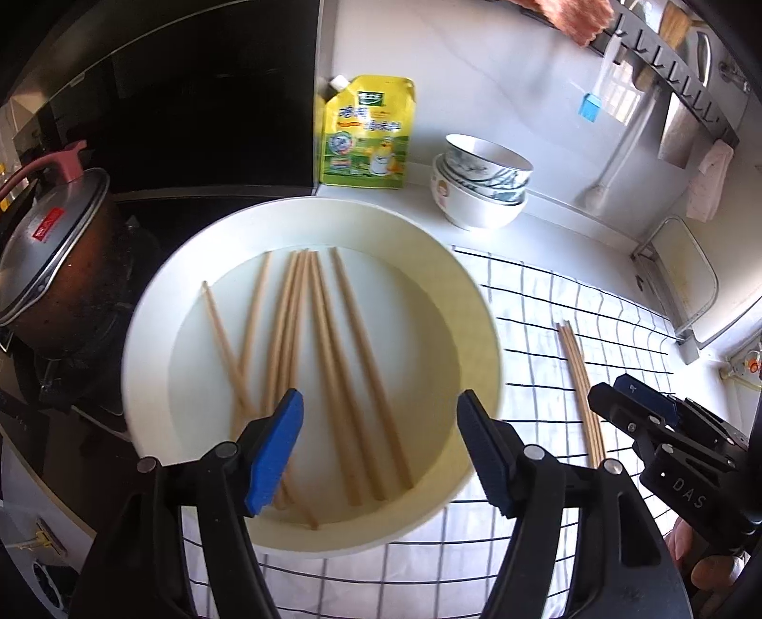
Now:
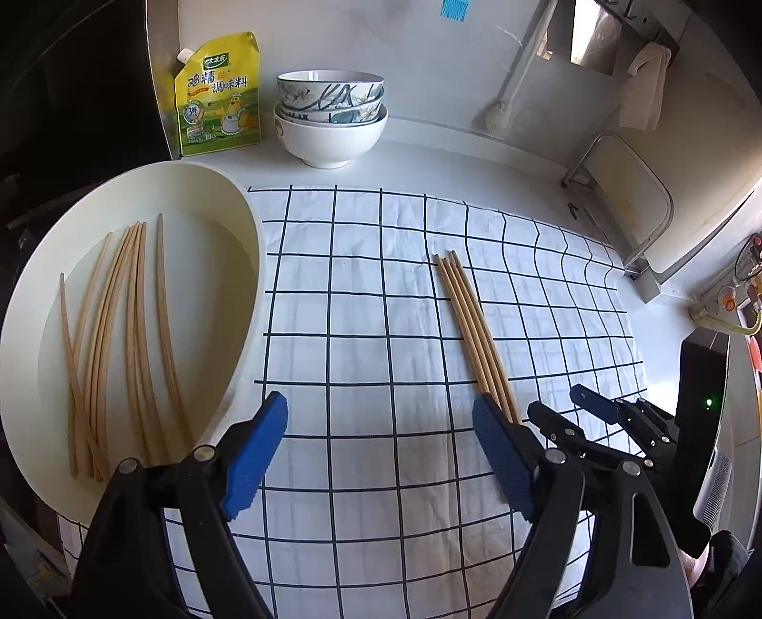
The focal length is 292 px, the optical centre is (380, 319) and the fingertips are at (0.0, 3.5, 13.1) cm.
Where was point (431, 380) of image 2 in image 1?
[558, 419]
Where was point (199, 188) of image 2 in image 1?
[389, 234]
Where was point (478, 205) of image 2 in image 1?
[585, 283]
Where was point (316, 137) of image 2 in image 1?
[479, 208]
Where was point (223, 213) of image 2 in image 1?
[414, 263]
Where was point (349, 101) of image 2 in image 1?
[512, 184]
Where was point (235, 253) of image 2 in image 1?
[423, 303]
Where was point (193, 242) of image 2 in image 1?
[380, 284]
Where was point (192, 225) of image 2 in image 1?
[373, 266]
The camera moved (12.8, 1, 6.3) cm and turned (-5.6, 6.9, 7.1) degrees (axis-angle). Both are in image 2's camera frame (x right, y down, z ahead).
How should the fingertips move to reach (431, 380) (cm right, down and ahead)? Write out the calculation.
Match in image 1: (558, 419)
Lens distortion: too large to triangulate
Estimated depth ~ 22.5 cm
Right of the camera = (x - centre x) * depth / focal length = (431 - 380) * 22.5 / 292 = 3.9 cm
Down from the camera = (y - centre y) * depth / focal length = (380 - 319) * 22.5 / 292 = 4.7 cm
From the fingertips = (right, down, depth) - fingertips = (3.9, 4.7, 22.5) - (0.0, 3.5, 13.1) = (3.9, 1.2, 9.4) cm
If I closed now, would that point be between the fingertips? no
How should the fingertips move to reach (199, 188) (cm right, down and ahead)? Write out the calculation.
Match in image 1: (389, 234)
Lens distortion: too large to triangulate
Estimated depth ~ 20.2 cm
Right of the camera ~ -15.9 cm
Down from the camera ~ -11.5 cm
From the fingertips = (right, down, depth) - fingertips = (-15.9, -11.5, 20.2) - (0.0, 3.5, 13.1) = (-15.9, -15.0, 7.1) cm
If I closed now, would that point be between the fingertips? no
